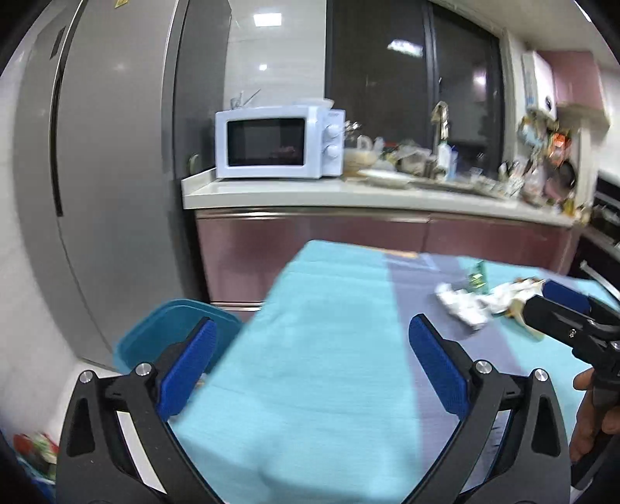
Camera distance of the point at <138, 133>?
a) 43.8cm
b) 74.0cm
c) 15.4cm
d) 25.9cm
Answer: a) 43.8cm
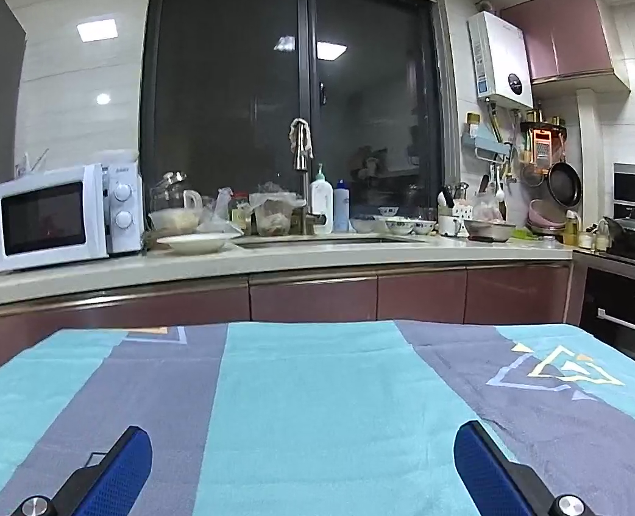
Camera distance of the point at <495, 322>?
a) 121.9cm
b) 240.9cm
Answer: a) 121.9cm
